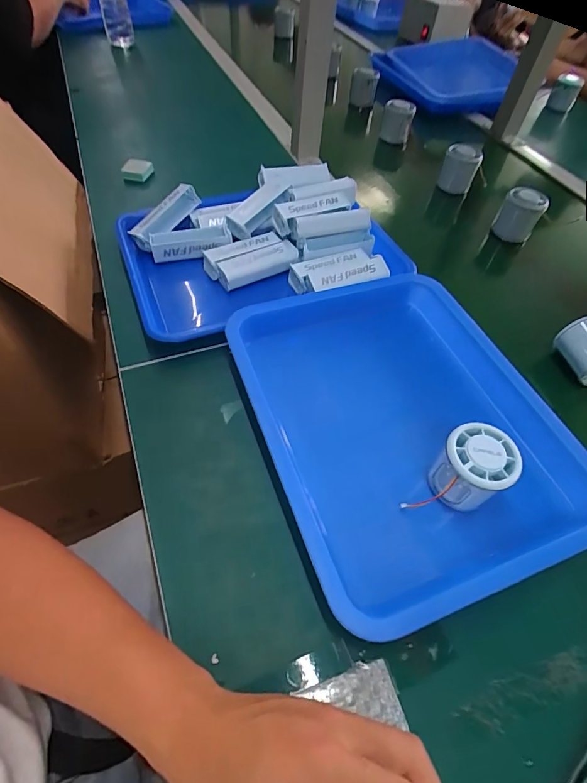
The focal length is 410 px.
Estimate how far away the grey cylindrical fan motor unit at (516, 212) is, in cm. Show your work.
Edges: (533, 189), (506, 242)
True span ~ 9.0 cm
Apparent span = sqrt((533 - 506)**2 + (242 - 189)**2) = 59 px
Depth = focal length * true span / apparent span = 410 * 9.0 / 59 = 62.5 cm
